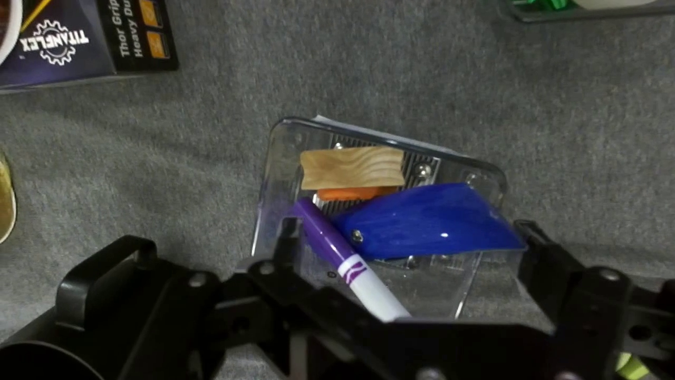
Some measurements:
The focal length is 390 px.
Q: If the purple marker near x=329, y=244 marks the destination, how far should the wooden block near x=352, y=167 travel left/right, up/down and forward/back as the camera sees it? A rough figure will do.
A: 1 centimeter to the left, 4 centimeters down, 1 centimeter forward.
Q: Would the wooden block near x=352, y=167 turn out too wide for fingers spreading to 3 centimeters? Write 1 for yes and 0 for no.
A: 0
